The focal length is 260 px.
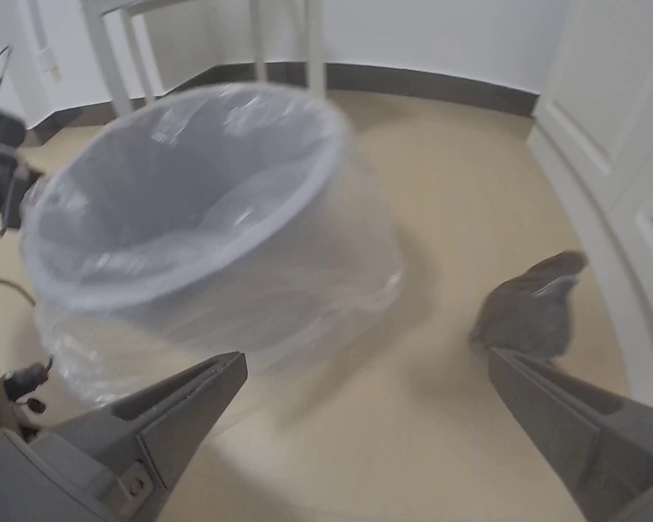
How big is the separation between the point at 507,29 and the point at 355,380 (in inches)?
37.65

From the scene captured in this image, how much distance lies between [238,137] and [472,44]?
80.1cm

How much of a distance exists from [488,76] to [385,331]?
84.4 centimetres

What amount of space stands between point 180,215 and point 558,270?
1.156ft

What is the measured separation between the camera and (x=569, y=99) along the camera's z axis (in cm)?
34.4

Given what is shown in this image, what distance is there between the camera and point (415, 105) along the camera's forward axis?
2.315ft

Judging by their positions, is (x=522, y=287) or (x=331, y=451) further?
(x=331, y=451)

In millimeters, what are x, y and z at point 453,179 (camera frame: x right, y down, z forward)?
(261, -165, 484)

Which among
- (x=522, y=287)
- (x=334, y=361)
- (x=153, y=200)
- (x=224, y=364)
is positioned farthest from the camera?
(x=334, y=361)

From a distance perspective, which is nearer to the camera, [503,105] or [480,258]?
[480,258]

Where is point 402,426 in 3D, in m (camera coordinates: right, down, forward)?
(0.076, 0.181, 0.256)

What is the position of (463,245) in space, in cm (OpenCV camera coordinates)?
(21.8, -2.0, 38.5)

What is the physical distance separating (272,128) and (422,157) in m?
0.433

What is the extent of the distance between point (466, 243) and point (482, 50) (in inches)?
26.24

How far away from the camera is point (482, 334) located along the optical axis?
0.226 m

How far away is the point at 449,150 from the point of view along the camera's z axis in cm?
54.7

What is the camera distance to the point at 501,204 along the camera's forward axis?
433mm

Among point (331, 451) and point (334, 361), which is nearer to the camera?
point (331, 451)

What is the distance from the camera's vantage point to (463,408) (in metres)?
0.257

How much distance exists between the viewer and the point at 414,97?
29.11 inches

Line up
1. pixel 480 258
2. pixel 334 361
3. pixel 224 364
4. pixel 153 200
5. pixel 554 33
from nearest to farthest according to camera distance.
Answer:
pixel 224 364 < pixel 153 200 < pixel 334 361 < pixel 480 258 < pixel 554 33

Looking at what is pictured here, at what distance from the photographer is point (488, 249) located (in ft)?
1.239

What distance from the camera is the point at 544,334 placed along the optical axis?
15.5 cm
